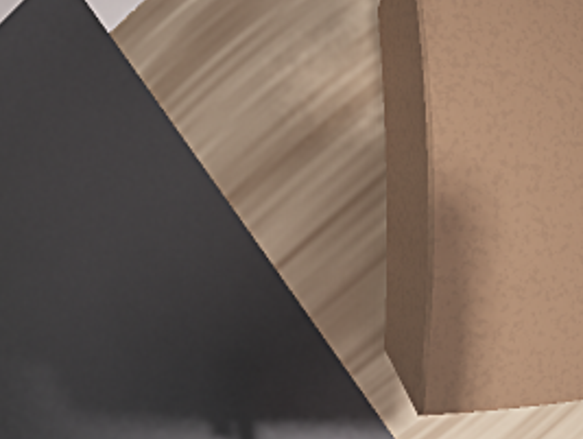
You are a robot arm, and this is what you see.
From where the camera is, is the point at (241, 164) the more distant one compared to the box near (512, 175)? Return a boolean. True
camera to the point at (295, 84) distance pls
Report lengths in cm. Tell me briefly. Roughly 10.6 cm.
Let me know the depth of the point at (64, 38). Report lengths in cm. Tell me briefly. That's 10.8 cm.
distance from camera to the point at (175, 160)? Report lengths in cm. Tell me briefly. Roughly 10.8 cm.
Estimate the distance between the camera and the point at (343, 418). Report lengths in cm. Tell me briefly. Somewhere near 10.7 cm.
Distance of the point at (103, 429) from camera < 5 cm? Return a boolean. False
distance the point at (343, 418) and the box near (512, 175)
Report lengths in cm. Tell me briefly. 7.9 cm or so.
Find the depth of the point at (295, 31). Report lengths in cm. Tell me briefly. Looks like 10.6 cm.
